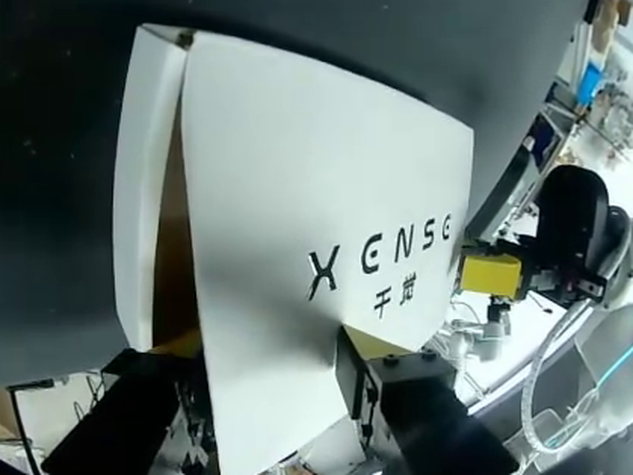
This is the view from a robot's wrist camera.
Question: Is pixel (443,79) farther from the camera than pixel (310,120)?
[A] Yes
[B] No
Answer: A

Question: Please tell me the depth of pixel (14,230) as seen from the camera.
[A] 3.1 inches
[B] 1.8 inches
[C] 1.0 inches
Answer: A

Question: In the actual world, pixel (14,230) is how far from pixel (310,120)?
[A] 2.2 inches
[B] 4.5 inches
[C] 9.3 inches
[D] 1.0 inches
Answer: B

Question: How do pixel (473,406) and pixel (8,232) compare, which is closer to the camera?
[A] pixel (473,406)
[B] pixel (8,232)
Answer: B

